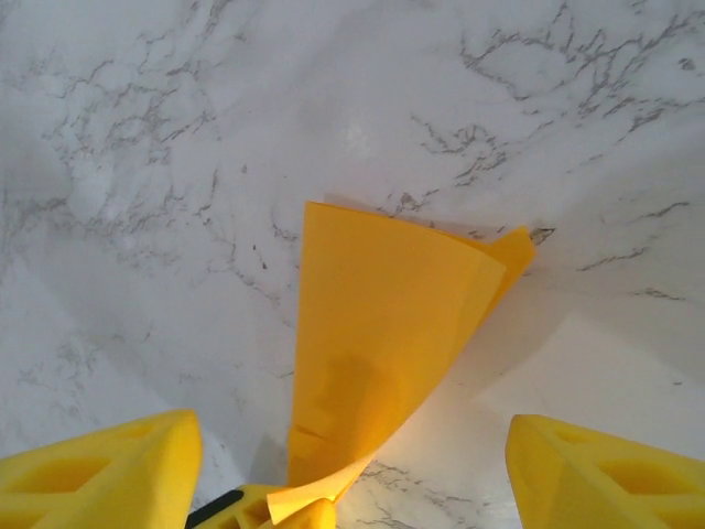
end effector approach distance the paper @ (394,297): 0.066 m
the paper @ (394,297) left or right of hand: right
